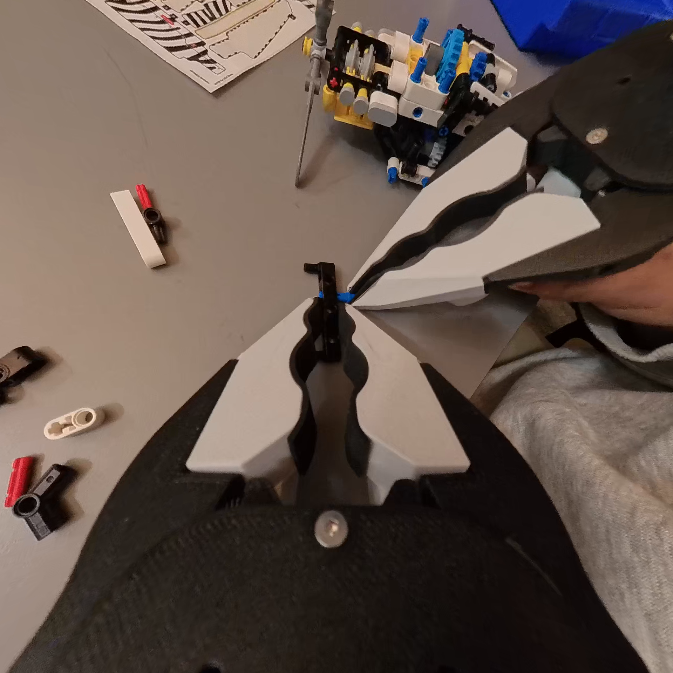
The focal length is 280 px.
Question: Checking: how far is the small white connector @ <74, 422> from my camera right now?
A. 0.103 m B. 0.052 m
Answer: A.

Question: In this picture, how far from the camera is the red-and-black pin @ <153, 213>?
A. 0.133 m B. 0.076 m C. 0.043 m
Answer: A.

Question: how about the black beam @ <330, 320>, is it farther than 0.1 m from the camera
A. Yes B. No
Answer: A.

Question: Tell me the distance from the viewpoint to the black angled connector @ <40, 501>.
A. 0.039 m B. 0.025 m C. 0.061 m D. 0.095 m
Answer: D.

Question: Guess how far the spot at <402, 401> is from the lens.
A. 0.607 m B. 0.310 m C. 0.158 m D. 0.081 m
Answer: D.

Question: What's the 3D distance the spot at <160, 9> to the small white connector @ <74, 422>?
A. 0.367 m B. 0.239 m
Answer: B.

